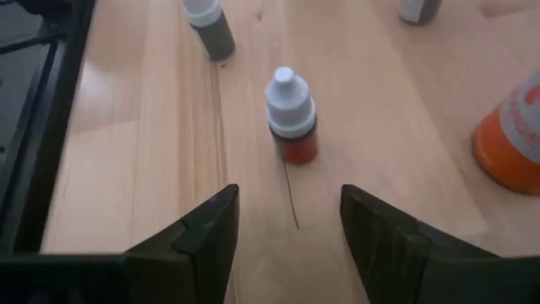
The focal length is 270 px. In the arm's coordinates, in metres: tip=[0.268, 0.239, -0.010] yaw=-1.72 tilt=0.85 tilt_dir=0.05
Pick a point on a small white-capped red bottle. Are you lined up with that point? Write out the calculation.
Small white-capped red bottle: pixel (291, 118)
Spot straight below the gripper: (296, 199)
Gap right in the image ≈ 0.005 m
Gap up in the image ≈ 0.017 m
Image right, in the arm's axes = (cos(yaw), sin(yaw)) = (cos(-1.72), sin(-1.72)) = (-0.149, -0.989)
Image up, in the arm's axes = (-sin(yaw), cos(yaw)) = (0.989, -0.149)
Move = gap right × image right + gap up × image up = 0.005 × (-0.149, -0.989) + 0.017 × (0.989, -0.149) = (0.016, -0.007) m
Target = tip + move = (0.268, 0.239) + (0.016, -0.007) = (0.284, 0.232) m
Length of the move = √(0.016² + (-0.007)²) = 0.017 m
Lined up (within 0.02 m)? 0.017 < 0.02, so yes
